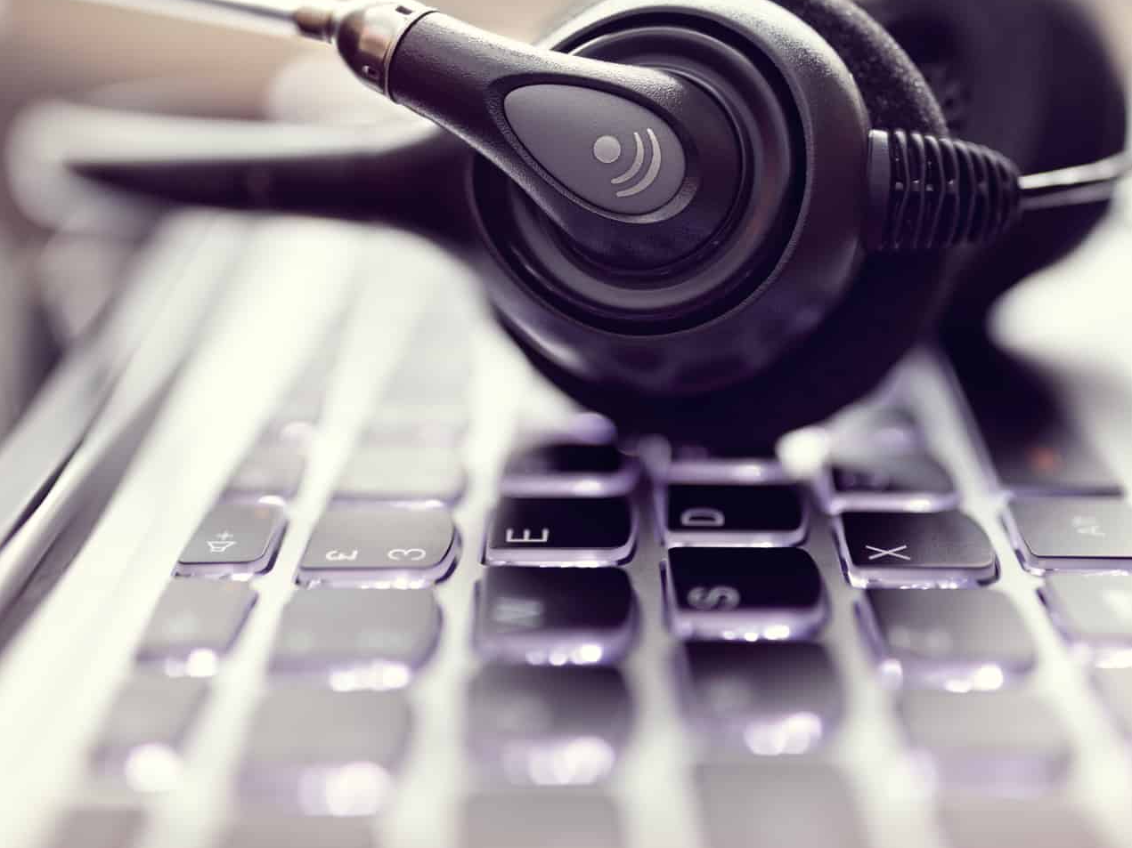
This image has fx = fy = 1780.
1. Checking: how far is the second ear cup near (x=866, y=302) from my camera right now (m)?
0.20 m
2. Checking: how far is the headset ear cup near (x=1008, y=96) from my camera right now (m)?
0.24 m
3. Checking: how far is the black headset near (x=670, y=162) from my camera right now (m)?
0.19 m
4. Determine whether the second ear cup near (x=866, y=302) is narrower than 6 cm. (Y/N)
Y
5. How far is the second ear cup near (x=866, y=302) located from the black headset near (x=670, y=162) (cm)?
3 cm
